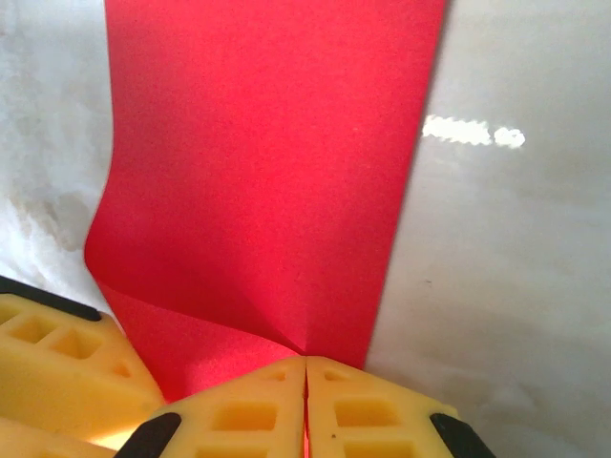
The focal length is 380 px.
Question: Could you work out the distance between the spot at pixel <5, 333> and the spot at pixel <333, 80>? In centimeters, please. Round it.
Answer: 10 centimeters

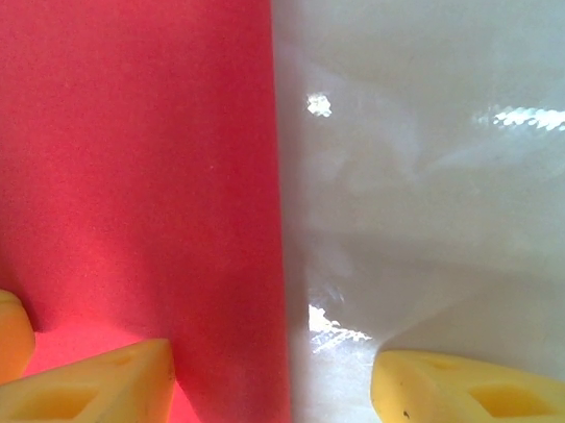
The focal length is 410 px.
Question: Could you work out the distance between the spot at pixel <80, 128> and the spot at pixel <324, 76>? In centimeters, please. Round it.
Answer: 5 centimeters

